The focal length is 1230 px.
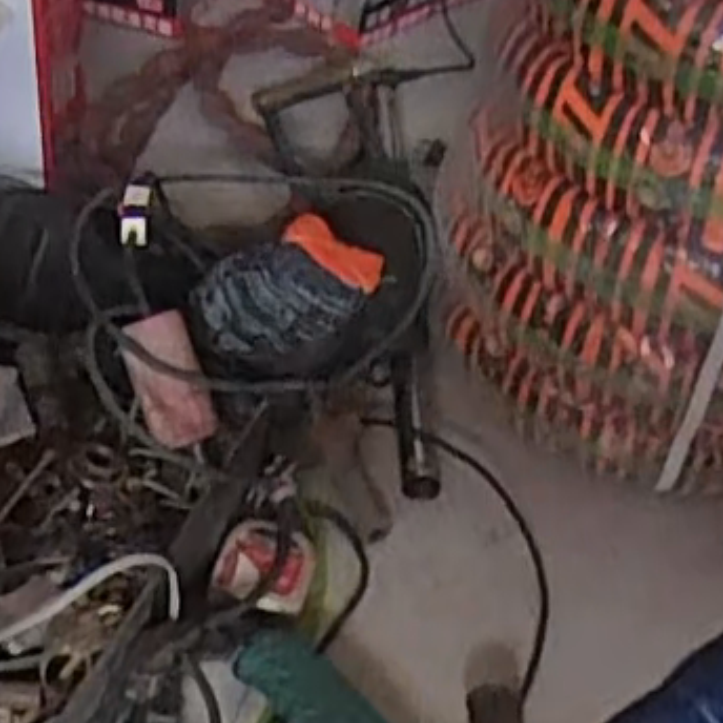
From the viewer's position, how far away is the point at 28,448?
81.9 cm

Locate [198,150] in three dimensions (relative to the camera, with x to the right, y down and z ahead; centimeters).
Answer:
(-16.2, -21.0, 121.0)

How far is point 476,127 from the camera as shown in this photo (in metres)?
0.950

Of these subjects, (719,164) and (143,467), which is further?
(143,467)

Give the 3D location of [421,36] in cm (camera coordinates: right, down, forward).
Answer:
(7.0, -38.3, 144.3)

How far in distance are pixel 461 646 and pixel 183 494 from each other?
0.710ft

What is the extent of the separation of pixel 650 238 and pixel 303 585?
331 mm

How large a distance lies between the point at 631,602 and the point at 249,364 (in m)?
0.340

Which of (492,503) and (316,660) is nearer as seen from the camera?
(316,660)

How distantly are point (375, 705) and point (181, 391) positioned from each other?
23.7cm

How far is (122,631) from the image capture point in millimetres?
734

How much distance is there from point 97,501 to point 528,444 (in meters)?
0.350

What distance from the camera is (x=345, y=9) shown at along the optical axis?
136.9 centimetres

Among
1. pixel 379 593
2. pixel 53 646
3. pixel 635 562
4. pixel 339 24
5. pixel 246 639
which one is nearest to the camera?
pixel 53 646

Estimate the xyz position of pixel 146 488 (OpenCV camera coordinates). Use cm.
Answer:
(-14.8, 8.7, 84.6)

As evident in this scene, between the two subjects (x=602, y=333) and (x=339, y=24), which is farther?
(x=339, y=24)

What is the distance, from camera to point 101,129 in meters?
1.254

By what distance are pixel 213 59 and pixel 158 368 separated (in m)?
0.617

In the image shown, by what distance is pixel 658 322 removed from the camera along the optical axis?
2.802ft

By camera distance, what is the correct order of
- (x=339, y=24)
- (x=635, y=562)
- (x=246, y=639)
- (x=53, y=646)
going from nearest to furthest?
(x=53, y=646), (x=246, y=639), (x=635, y=562), (x=339, y=24)

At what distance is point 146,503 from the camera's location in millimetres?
837

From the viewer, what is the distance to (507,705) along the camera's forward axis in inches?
30.67

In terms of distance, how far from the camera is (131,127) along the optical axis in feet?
4.166
